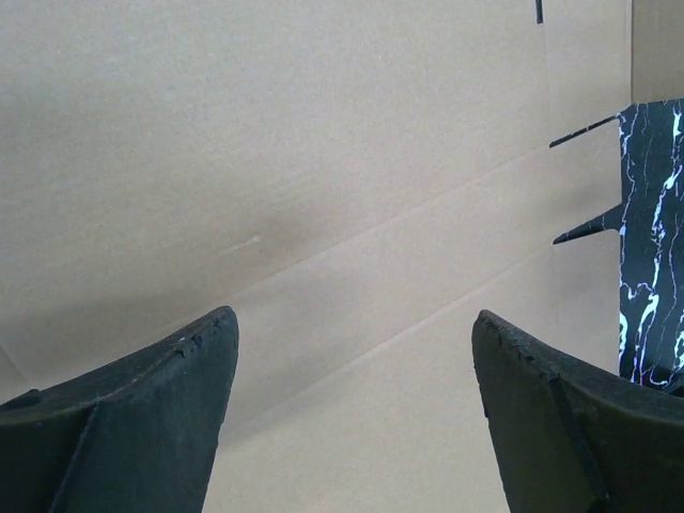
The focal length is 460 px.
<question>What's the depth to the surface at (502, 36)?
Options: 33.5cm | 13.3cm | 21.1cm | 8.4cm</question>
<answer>21.1cm</answer>
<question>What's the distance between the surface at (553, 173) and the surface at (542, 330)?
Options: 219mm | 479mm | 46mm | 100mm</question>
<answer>100mm</answer>
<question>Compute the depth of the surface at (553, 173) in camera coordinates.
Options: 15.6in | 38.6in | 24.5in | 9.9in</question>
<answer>9.9in</answer>
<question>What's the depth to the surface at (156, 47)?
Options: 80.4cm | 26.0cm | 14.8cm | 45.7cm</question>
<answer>14.8cm</answer>
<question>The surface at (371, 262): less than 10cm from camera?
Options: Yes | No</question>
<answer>No</answer>
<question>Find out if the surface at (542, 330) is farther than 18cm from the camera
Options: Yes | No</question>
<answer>Yes</answer>
